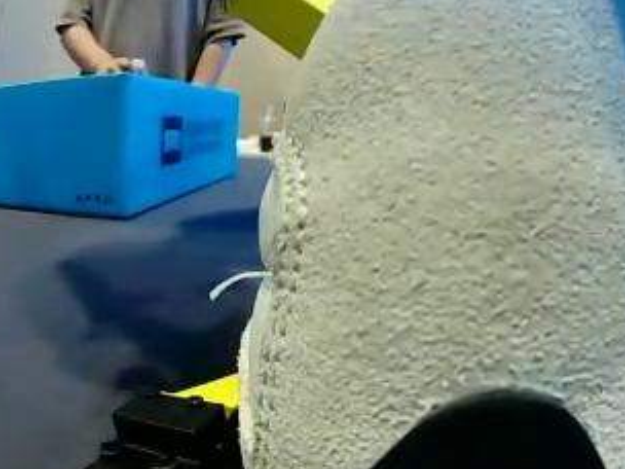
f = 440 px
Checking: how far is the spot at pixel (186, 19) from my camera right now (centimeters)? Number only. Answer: 94.4
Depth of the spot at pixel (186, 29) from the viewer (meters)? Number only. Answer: 0.958
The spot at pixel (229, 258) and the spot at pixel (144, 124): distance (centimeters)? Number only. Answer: 20.2
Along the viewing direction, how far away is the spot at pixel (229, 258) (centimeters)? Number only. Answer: 32.3
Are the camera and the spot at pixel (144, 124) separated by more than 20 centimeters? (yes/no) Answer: Yes
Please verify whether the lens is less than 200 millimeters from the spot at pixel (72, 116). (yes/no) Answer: No
